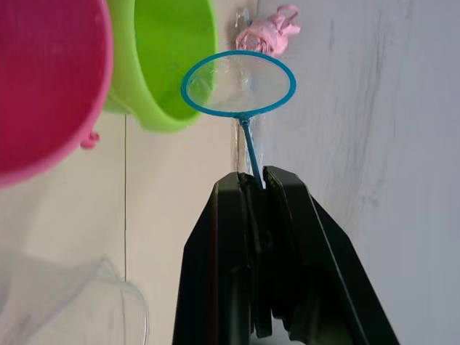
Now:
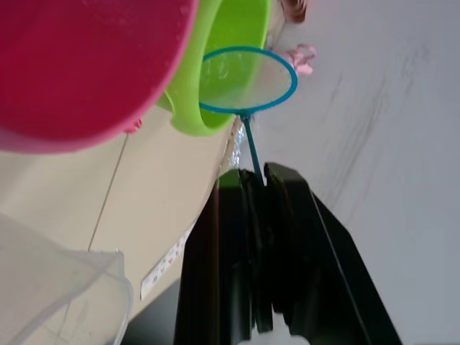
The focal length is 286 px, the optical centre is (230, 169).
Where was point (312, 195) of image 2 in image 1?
on the gripper
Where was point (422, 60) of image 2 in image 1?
out of view
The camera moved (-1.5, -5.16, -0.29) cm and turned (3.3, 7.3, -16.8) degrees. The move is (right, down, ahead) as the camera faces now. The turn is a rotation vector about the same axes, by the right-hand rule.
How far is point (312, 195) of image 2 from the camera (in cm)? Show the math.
Match in image 1: it moves with the camera, so can't triangulate
Depth ~ 7.0 cm
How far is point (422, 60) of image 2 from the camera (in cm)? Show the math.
Match in image 1: out of view, so can't triangulate
Depth ~ 62.2 cm
